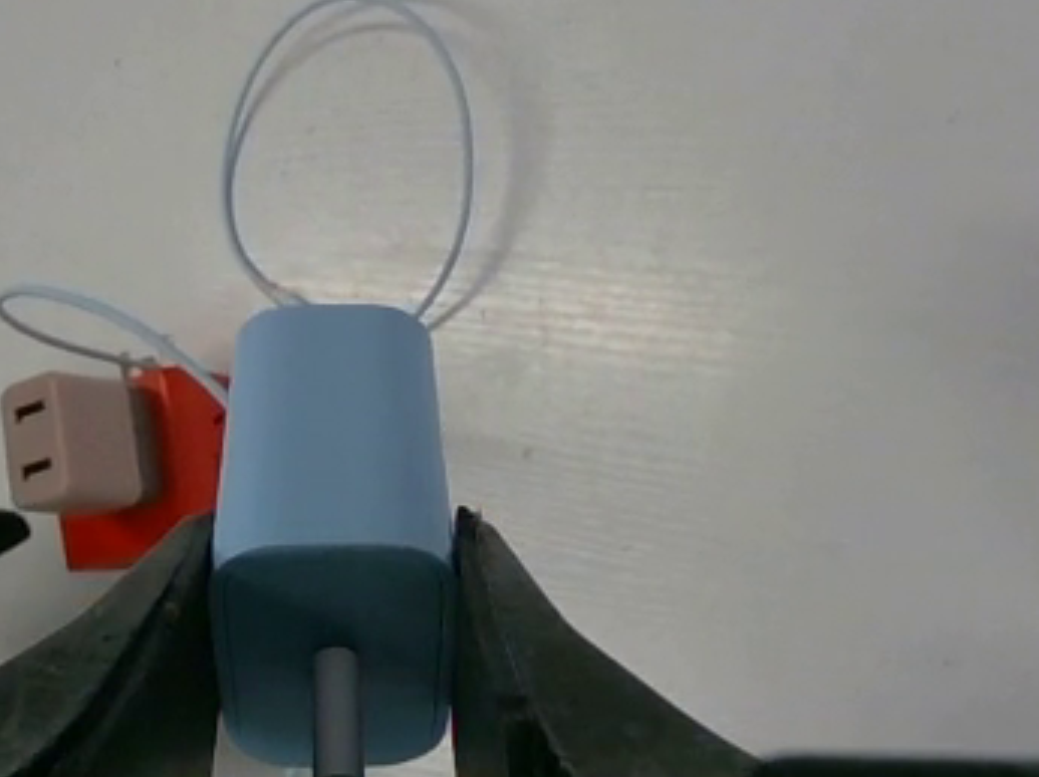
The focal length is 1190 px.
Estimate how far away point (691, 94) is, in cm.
37.9
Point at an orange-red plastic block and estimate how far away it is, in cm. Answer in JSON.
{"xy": [185, 420], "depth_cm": 38.8}
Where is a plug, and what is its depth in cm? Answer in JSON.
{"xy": [70, 429], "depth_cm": 35.4}
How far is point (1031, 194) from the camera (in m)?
0.331
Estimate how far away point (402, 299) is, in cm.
42.0
